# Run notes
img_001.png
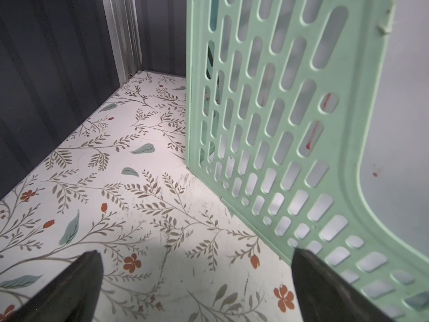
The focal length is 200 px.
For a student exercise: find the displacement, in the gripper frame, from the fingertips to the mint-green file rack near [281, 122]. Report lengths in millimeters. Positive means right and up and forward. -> (55, 43, 57)
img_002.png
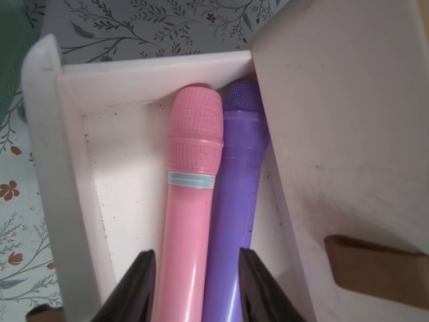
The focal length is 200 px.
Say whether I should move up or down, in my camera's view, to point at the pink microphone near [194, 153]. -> up
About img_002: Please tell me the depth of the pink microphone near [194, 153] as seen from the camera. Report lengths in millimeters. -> 143
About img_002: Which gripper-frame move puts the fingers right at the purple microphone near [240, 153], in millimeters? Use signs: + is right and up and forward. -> (35, 13, 74)
